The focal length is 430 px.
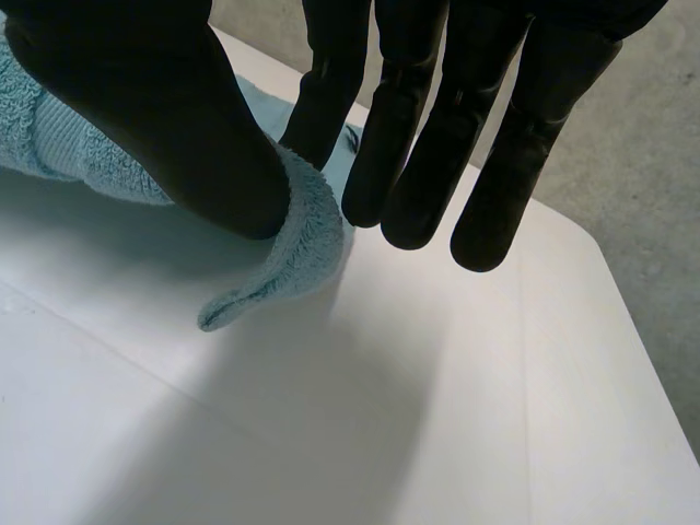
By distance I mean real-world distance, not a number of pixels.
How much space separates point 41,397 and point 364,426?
0.390 ft

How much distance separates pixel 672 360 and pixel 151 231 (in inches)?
29.88

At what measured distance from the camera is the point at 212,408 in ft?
0.525

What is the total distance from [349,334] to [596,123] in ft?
1.659

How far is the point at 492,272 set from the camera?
14.05 inches

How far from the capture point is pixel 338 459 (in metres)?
0.166

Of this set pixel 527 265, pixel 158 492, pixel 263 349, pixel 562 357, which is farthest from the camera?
pixel 527 265

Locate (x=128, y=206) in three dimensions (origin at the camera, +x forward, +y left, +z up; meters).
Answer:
(0.232, 0.118, 0.029)

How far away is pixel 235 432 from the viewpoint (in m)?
0.157

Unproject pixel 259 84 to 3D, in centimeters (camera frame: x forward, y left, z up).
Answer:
(52.4, 10.5, 21.3)

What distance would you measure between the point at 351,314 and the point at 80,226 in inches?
5.59

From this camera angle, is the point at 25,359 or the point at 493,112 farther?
the point at 493,112

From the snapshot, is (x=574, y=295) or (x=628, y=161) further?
(x=628, y=161)

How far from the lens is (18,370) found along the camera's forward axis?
0.142 metres

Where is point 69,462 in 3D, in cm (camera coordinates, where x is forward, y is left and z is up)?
(12.8, 8.3, -6.1)

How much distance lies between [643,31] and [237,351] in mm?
586

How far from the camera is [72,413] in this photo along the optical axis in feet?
0.456

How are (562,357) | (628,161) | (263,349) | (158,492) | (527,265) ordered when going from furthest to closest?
(628,161)
(527,265)
(562,357)
(263,349)
(158,492)

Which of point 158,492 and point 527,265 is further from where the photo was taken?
point 527,265

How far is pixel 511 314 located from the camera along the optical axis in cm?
31.3

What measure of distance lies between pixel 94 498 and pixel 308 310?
12.3 centimetres

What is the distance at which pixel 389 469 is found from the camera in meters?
0.172

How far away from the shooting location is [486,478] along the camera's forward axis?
0.189 m
